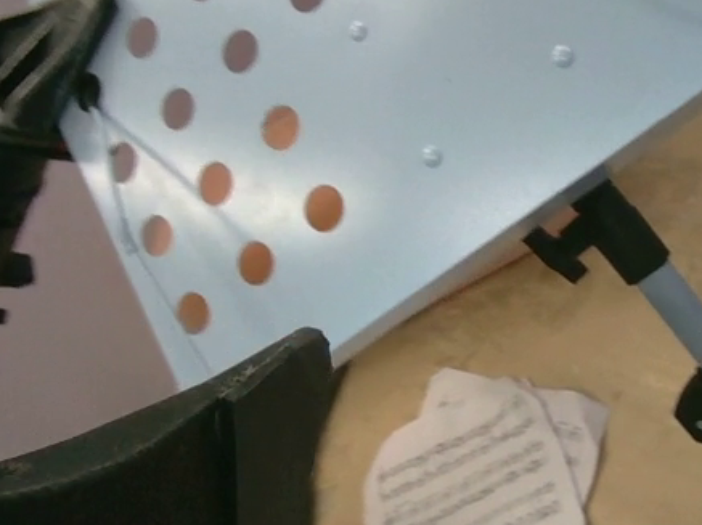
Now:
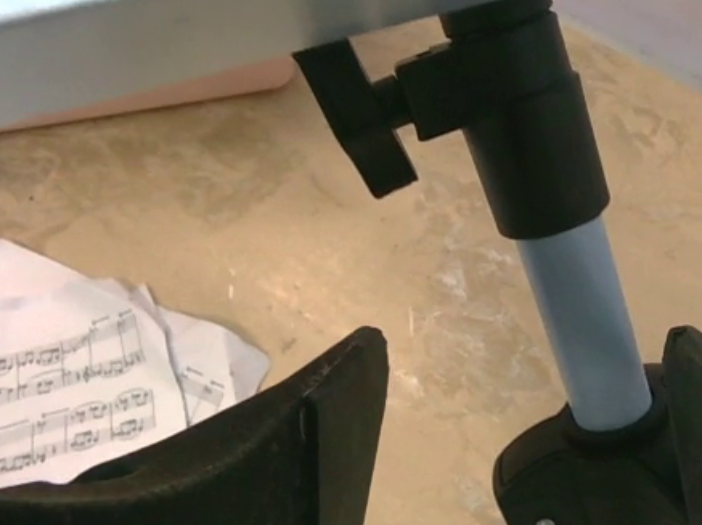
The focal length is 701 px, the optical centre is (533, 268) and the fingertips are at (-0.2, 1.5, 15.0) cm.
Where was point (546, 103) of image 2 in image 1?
[617, 229]
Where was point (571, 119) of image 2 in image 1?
[633, 230]
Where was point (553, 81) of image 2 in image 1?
[617, 218]
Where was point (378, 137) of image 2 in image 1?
[562, 262]
